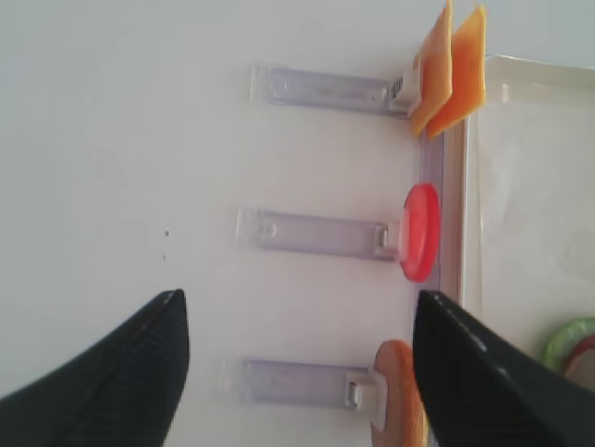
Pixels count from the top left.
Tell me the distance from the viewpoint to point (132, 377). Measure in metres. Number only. 0.086
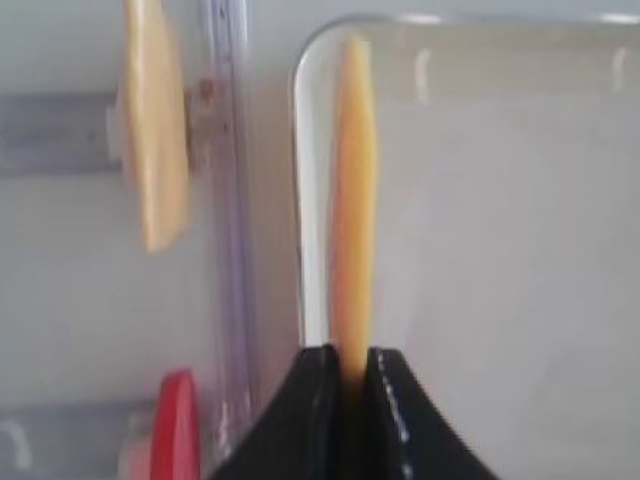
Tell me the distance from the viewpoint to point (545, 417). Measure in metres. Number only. 0.331
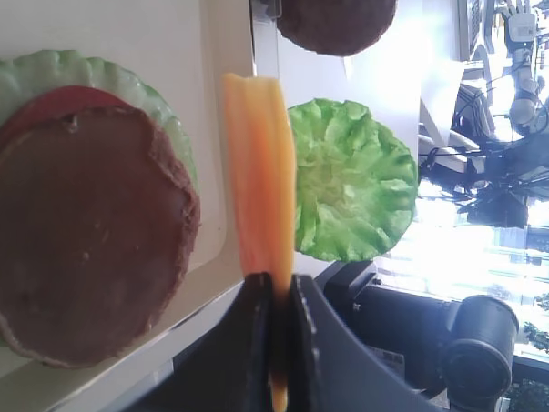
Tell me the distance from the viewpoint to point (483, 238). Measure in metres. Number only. 3.697
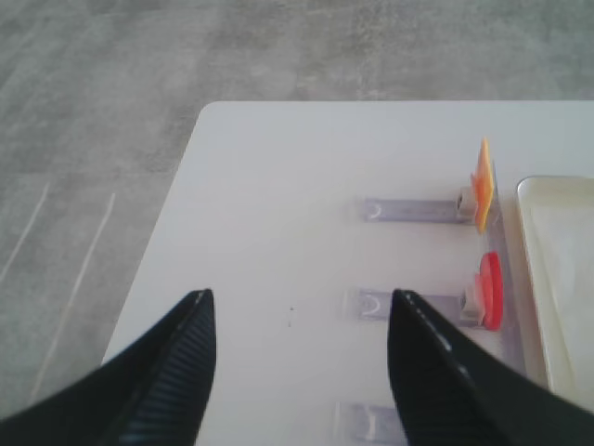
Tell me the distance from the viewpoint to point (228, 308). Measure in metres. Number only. 0.547
